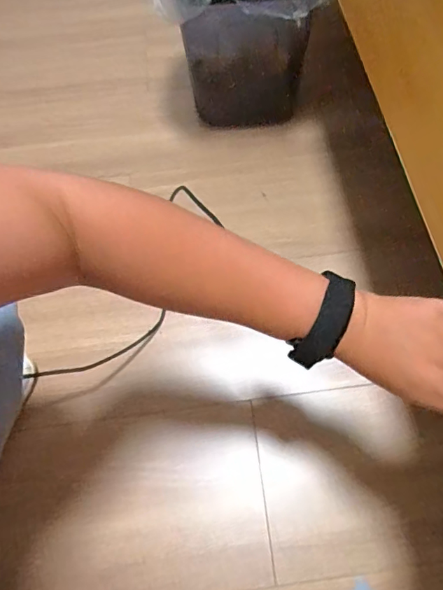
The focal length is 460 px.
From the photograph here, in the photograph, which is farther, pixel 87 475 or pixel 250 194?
pixel 250 194

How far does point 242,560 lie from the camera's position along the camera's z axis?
556 millimetres

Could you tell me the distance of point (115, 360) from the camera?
0.642 meters

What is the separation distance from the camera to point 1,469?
605 millimetres

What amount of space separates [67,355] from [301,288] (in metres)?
0.433

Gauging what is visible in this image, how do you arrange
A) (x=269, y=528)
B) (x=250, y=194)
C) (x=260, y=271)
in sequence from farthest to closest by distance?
(x=250, y=194) → (x=269, y=528) → (x=260, y=271)

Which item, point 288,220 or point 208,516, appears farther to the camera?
point 288,220

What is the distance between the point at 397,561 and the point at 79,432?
0.400 metres

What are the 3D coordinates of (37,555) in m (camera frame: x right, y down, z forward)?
(-0.207, 0.289, 0.569)

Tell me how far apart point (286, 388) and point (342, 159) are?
0.378m

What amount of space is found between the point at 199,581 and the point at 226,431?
0.510ft

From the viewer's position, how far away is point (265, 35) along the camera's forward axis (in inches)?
23.72

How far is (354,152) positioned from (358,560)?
1.805ft

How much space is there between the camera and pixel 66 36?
84.2 cm

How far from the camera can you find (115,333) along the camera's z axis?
0.662 m

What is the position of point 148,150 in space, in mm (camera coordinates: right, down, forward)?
(-125, -250, 770)

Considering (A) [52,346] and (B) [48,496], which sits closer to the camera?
(B) [48,496]

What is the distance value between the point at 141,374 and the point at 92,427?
8.6cm

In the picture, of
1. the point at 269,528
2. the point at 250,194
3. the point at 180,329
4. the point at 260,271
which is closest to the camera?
the point at 260,271

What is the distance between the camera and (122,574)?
21.94 inches

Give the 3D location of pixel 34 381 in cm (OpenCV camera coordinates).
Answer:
(-24.7, 11.0, 63.7)

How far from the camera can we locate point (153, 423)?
616 mm

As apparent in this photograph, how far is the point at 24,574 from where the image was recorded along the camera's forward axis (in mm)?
563
